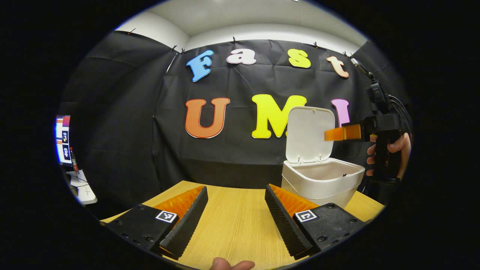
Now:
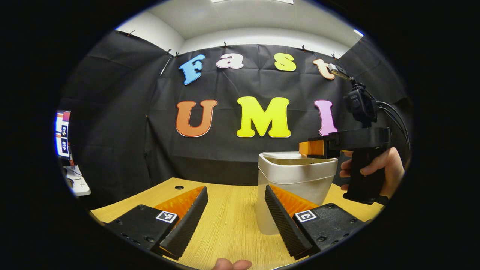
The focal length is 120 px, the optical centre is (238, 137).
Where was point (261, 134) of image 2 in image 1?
[278, 135]
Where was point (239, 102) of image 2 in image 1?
[254, 100]
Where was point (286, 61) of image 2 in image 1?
[300, 57]
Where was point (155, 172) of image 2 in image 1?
[164, 175]
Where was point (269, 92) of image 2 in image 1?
[284, 89]
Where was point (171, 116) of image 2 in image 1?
[180, 116]
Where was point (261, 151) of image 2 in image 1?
[278, 153]
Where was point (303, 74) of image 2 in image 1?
[318, 71]
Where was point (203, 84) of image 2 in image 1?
[213, 81]
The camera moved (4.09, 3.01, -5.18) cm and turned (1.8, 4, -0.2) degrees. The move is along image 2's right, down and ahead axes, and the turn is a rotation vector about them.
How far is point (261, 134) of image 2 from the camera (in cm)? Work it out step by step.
Same point in image 1: (278, 135)
Lens distortion: small
Without the rotation = (278, 135) rotated by (-1.8, -4, 0.2) degrees = (269, 139)
Disparity in x = 269 - 261 = 8 px, too small to triangulate
Depth ~ 73.0 cm
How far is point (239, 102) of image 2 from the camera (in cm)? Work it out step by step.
Same point in image 1: (254, 100)
Lens distortion: too large to triangulate
Depth ~ 75.4 cm
